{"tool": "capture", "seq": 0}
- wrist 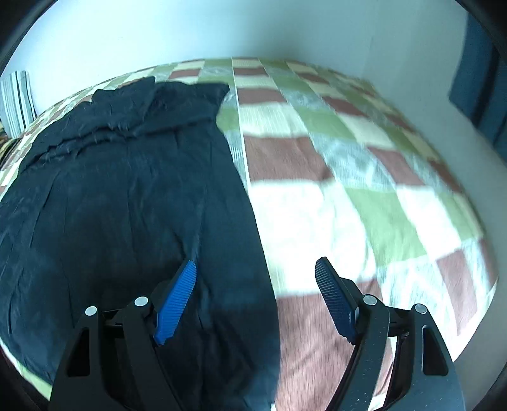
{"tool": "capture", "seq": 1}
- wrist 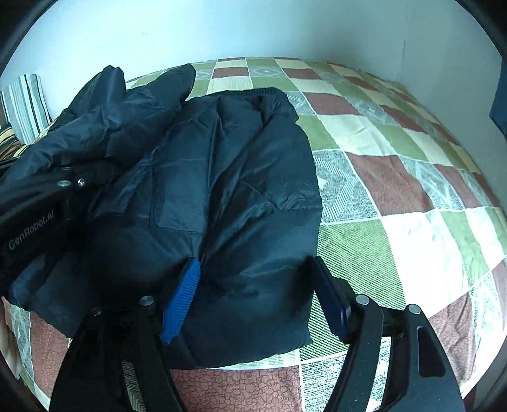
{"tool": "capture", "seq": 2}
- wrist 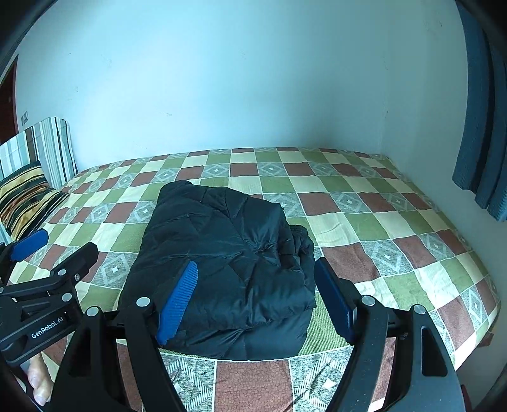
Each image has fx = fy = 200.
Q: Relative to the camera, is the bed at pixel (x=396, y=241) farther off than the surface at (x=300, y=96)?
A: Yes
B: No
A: B
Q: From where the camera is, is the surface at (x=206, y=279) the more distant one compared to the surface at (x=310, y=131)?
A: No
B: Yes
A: A
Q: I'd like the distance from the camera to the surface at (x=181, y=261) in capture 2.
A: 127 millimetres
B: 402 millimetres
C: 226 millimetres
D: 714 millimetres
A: C
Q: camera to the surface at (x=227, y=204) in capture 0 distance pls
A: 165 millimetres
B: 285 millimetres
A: A
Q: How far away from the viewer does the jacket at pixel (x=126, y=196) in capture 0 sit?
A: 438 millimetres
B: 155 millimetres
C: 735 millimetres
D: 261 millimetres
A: B
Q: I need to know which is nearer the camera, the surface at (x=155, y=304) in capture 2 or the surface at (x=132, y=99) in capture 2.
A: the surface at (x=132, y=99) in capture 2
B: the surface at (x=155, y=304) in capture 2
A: B
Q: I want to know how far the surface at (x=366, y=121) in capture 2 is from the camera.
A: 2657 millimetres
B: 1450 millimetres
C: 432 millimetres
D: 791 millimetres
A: D
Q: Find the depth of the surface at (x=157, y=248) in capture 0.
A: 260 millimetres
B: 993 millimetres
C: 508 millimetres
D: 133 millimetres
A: D
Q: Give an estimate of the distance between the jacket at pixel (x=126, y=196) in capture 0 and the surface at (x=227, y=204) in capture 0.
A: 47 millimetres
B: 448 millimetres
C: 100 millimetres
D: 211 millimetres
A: C
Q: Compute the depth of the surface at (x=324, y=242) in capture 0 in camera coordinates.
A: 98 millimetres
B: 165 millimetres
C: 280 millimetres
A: B
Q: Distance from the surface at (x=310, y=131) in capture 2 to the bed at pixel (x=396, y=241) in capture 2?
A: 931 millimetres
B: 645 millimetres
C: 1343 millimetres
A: B
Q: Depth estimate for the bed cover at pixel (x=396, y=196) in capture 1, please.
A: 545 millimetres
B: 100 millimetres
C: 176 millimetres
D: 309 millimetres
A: C
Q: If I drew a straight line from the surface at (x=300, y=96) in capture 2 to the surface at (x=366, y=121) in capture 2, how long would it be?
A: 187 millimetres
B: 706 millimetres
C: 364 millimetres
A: C
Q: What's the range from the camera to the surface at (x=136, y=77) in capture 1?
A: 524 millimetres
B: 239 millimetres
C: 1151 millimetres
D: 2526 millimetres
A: A
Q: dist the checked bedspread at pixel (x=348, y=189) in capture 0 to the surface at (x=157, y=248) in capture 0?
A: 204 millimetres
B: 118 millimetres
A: A
